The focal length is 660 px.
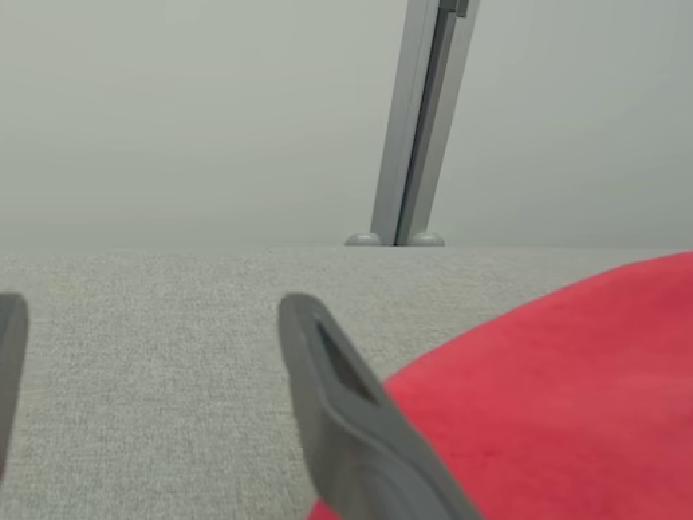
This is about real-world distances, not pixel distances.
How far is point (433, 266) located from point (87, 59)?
1.318 feet

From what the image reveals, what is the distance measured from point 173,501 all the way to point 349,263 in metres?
0.224

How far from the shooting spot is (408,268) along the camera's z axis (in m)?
0.424

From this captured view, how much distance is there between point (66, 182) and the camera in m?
0.658

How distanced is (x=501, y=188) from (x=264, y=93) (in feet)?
0.930

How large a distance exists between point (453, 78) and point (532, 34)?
0.082 meters

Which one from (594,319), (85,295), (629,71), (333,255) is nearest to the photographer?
(594,319)

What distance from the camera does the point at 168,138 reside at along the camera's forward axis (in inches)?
25.99

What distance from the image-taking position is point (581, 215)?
2.660 ft

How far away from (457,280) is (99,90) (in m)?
0.412

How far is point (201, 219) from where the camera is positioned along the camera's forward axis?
0.710 metres

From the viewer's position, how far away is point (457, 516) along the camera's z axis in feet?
0.236

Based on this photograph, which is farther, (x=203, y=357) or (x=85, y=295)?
(x=85, y=295)

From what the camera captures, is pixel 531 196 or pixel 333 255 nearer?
pixel 333 255

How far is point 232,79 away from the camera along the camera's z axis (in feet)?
2.122

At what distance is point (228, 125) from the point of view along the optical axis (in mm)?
668

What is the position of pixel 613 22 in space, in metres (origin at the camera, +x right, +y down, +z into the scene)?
(0.250, -0.230, 0.711)

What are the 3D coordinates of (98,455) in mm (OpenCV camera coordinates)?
(-94, 76, 237)

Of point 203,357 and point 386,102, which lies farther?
point 386,102

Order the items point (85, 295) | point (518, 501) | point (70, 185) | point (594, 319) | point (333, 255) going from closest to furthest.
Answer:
point (518, 501) → point (594, 319) → point (85, 295) → point (333, 255) → point (70, 185)

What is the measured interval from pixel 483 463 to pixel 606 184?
0.652 meters

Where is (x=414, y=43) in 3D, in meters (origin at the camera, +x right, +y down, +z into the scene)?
(0.063, -0.212, 0.677)

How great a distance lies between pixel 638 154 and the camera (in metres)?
0.788
